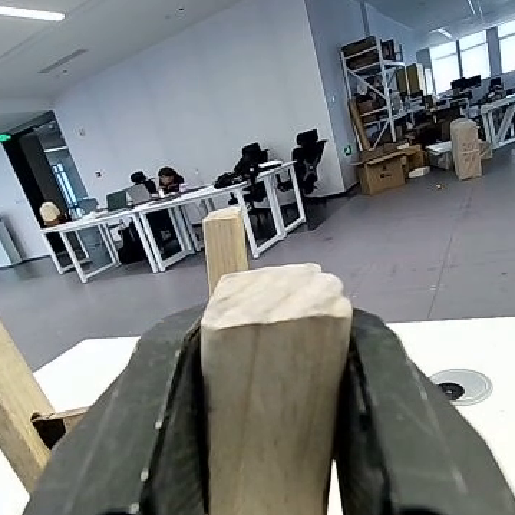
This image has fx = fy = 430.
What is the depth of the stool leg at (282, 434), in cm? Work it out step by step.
Actual size: about 2.2 cm
Opposite edges: (207, 434), (333, 434)
Size in the image = 333 - 207 = 126 px
Depth = focal length * actual size / size in the image = 430 * 2.2 / 126 = 7.5 cm
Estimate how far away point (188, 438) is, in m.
0.067
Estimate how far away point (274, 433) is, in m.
0.074
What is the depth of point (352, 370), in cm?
7.0
